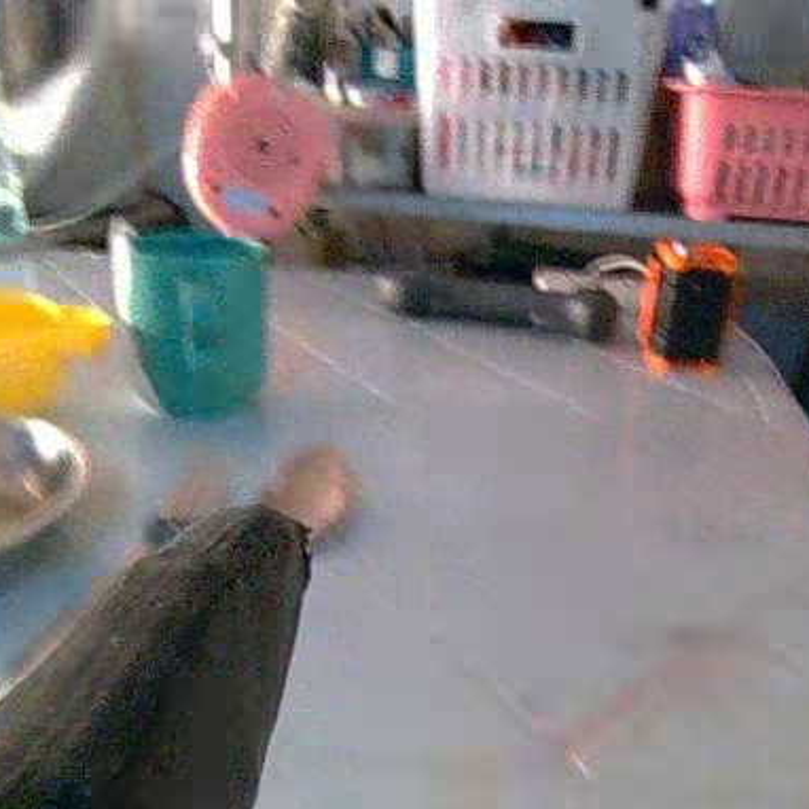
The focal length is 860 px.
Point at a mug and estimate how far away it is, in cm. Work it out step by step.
Pixel: (189, 286)
Edge pixels: (121, 318), (263, 318)
Size in the image = 263 - 121 = 142 px
True size ≈ 7.3 cm
Depth = focal length · true size / size in the image = 860 · 7.3 / 142 = 44.2 cm
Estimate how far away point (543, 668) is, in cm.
29.1
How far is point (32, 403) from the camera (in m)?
0.435
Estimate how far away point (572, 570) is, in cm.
35.6
